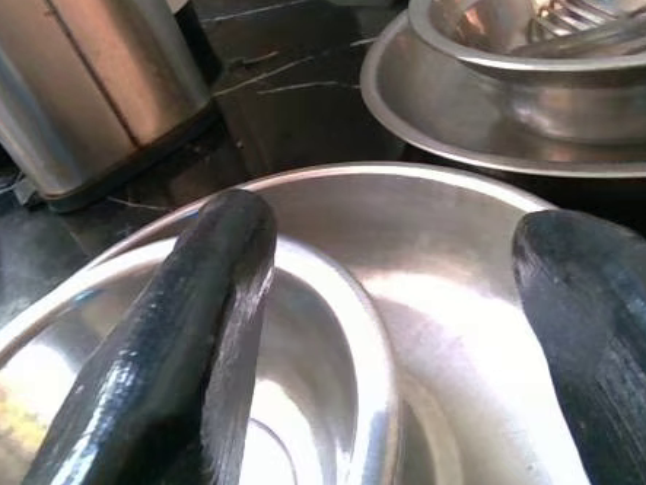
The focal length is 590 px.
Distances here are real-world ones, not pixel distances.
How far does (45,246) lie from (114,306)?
14.2 centimetres

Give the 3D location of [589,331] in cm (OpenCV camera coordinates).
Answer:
(3.3, 1.1, 7.3)

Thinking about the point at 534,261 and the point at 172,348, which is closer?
the point at 172,348

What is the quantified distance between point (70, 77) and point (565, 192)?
0.228 metres

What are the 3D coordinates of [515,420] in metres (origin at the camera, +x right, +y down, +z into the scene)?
(0.045, 0.042, 0.141)

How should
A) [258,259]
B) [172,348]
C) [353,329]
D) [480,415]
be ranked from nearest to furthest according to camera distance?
[172,348], [258,259], [353,329], [480,415]

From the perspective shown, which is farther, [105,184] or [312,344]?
[105,184]

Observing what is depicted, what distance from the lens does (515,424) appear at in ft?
0.460

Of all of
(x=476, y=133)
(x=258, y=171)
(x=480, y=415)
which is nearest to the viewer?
(x=480, y=415)

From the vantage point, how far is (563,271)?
8.0cm

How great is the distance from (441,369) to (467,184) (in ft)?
0.163

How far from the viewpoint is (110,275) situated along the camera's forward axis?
0.545ft

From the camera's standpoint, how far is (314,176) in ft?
0.597

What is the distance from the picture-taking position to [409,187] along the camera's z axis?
0.168 meters

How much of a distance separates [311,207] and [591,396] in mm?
122

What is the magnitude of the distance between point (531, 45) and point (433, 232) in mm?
109

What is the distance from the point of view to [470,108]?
22.3cm

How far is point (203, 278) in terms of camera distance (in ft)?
0.229

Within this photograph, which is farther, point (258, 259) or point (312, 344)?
point (312, 344)

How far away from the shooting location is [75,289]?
16.5cm

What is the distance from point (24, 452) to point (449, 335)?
11.7cm

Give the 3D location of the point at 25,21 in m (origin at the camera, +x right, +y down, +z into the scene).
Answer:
(-0.133, -0.099, 0.251)

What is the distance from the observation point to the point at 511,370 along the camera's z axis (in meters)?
0.150
